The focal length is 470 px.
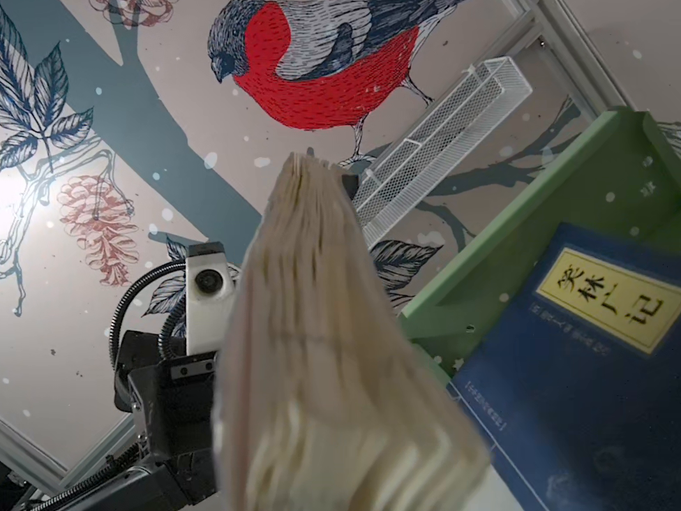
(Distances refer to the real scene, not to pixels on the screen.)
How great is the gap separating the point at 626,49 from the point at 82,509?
800 mm

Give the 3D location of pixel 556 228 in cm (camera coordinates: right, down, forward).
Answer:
(13.6, -1.5, 31.2)

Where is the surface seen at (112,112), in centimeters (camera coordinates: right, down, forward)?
(-33.1, -19.3, 66.7)

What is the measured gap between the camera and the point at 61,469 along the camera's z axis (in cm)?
77.5

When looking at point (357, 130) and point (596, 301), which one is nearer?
point (596, 301)

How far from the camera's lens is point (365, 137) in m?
0.714

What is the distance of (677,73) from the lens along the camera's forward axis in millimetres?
600

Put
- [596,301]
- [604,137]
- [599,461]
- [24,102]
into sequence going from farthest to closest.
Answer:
[24,102] → [604,137] → [596,301] → [599,461]

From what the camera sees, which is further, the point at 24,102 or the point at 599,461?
the point at 24,102

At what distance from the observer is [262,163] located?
0.707 meters

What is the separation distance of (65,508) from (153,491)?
0.305ft

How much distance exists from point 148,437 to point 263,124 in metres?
0.489

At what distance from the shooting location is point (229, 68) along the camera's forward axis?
2.206ft

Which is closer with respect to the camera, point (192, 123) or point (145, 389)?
point (145, 389)

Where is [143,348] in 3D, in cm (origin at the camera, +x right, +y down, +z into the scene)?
(-18.6, 8.2, 42.6)

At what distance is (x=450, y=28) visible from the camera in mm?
690

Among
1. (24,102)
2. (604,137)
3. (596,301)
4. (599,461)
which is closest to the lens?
(599,461)

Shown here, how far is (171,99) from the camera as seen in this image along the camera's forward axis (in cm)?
67.3

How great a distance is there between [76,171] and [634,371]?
0.717 metres

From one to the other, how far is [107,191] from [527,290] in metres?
0.617

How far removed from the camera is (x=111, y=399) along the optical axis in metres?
0.763

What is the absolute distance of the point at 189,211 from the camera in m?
0.711

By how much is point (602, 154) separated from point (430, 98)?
43.1 centimetres
